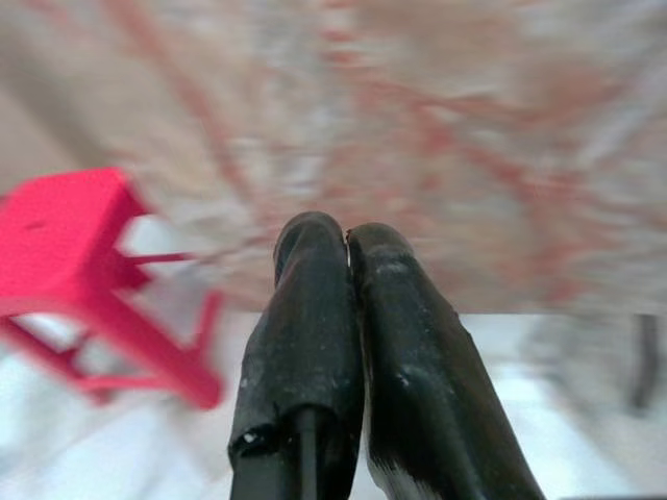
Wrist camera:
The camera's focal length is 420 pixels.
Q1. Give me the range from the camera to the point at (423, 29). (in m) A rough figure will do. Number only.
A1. 0.32

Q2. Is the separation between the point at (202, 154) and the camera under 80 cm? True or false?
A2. true

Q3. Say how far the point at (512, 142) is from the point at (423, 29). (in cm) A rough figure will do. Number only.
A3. 13

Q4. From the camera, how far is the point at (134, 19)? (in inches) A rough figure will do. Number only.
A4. 14

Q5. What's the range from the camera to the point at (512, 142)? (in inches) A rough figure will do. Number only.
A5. 15

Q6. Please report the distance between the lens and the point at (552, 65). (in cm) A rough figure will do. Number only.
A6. 32

